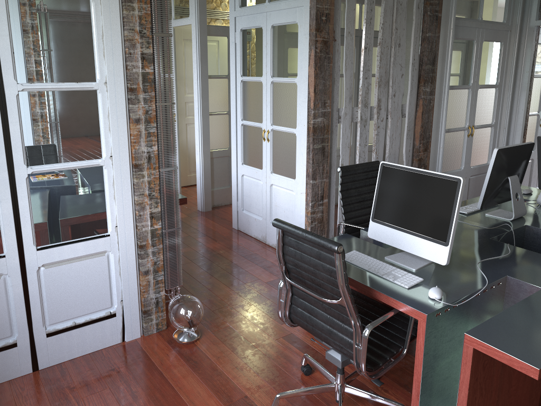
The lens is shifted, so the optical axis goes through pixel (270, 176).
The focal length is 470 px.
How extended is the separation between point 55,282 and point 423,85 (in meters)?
3.27

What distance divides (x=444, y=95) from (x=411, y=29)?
83.7 inches

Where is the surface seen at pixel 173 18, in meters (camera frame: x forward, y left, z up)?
(5.64, 1.18, 1.91)

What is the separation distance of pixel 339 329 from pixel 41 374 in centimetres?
176

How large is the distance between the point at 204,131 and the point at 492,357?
4272 mm

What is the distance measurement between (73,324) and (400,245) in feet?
6.33

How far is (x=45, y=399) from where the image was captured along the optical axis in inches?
96.4

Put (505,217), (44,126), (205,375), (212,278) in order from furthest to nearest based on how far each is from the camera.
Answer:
(212,278)
(505,217)
(205,375)
(44,126)

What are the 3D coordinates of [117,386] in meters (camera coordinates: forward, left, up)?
(2.56, 0.84, -1.14)

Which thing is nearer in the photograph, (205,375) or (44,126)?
(44,126)

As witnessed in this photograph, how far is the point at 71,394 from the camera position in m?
2.49

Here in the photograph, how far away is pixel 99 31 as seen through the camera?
254cm

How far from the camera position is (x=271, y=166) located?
14.5 ft

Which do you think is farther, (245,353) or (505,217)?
(505,217)

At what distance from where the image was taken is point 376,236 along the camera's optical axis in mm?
2490

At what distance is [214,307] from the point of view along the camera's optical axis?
134 inches

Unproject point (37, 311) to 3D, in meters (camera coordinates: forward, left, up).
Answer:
(2.62, 1.30, -0.75)

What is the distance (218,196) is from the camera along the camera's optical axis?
231 inches

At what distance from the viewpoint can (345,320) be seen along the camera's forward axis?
203 cm

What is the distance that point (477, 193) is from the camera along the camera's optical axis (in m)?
5.09

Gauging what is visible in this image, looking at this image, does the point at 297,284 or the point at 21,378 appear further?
the point at 21,378

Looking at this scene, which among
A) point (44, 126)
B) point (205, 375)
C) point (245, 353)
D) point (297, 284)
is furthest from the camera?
point (245, 353)

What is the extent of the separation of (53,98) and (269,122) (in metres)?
2.17
